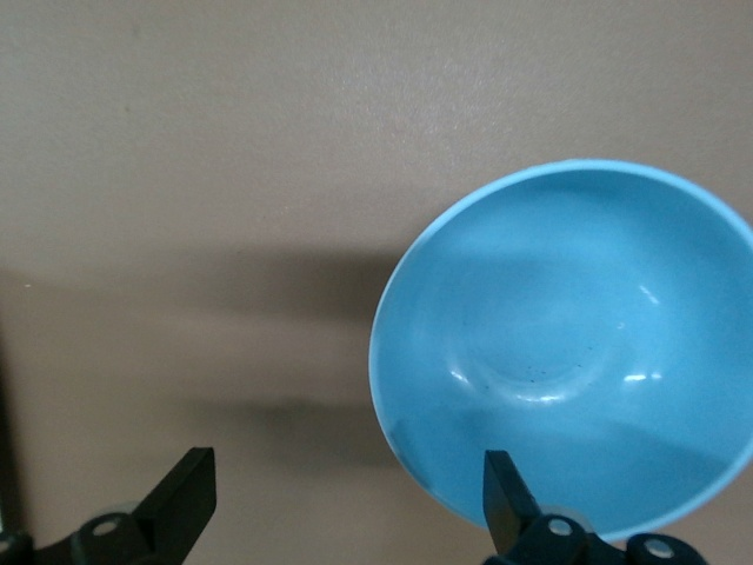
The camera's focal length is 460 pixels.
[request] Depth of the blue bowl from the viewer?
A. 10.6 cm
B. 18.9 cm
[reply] B
